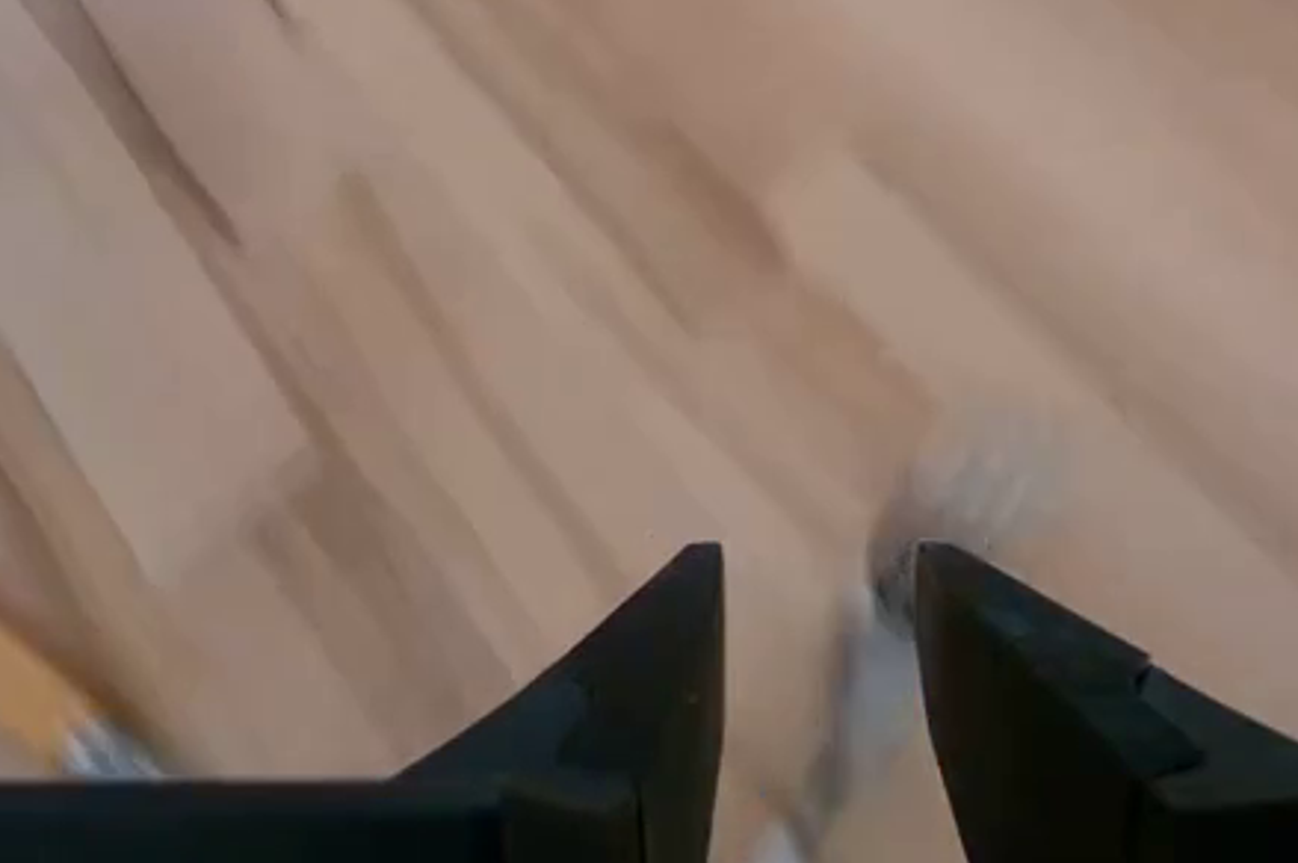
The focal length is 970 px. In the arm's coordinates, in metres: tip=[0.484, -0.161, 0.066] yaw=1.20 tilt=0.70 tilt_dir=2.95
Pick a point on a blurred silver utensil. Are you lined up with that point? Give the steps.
Blurred silver utensil: pixel (956, 509)
Going straight down, the gripper lands at: (854, 640)
Error right in the image ≈ 0.019 m
Error up in the image ≈ 0.022 m
Image right, in the arm's axes = (cos(yaw), sin(yaw)) = (cos(1.20), sin(1.20)) = (0.362, 0.932)
Image up, in the arm's axes = (-sin(yaw), cos(yaw)) = (-0.932, 0.362)
Move = error right × image right + error up × image up = 0.019 × (0.362, 0.932) + 0.022 × (-0.932, 0.362) = (-0.014, 0.026) m
Target = tip + move = (0.484, -0.161) + (-0.014, 0.026) = (0.470, -0.135) m
Length of the move = √((-0.014)² + 0.026²) = 0.030 m
Lined up (within 0.02 m)? 0.030 ≥ 0.02, so no
